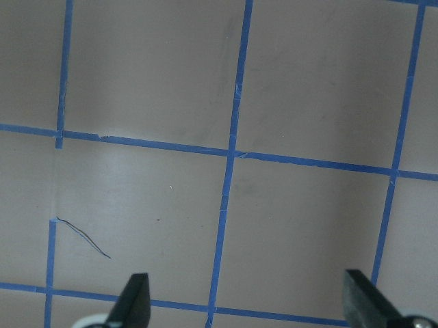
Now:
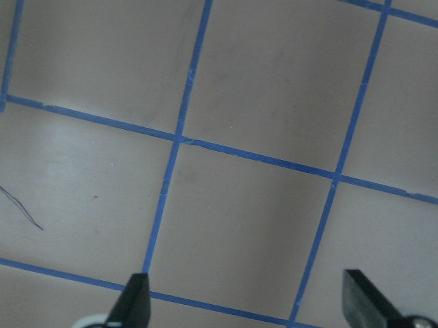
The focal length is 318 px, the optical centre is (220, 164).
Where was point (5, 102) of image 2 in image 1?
[62, 138]
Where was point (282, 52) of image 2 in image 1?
[325, 56]
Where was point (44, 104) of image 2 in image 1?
[100, 136]
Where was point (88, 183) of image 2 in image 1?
[149, 207]
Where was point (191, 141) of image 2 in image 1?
[245, 154]
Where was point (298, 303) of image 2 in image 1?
hidden
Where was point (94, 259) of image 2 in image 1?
[162, 281]
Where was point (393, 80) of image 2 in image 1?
out of view
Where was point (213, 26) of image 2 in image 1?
[254, 40]
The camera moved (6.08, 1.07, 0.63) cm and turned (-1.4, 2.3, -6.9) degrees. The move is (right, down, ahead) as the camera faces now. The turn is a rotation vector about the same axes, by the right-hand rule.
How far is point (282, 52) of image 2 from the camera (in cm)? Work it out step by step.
In image 1: (325, 56)
Lens distortion: small
With the camera's turn undone = (325, 56) rotated by (1.4, -2.3, 6.9) degrees = (324, 61)
Disparity in x = 324 − 282 = 42 px
Pixels from centre = 324 − 220 = 104 px
Depth = (focal length × move right − pixels from centre × move ahead) / disparity = (318 × 6.08 − 104 × 0.63) / 42 = (1933.44 − 65.52) / 42 = 1867.92 / 42 = 44.5 cm
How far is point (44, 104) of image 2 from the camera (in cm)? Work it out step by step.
In image 1: (100, 136)
Lens distortion: small
With the camera's turn undone = (100, 136) rotated by (1.4, -2.3, 6.9) degrees = (90, 112)
Disparity in x = 90 − 44 = 46 px
Pixels from centre = 90 − 220 = -130 px
Depth = (focal length × move right − pixels from centre × move ahead) / disparity = (318 × 6.08 − (-130) × 0.63) / 46 = (1933.44 − (-81.9)) / 46 = 2015.34 / 46 = 43.8 cm
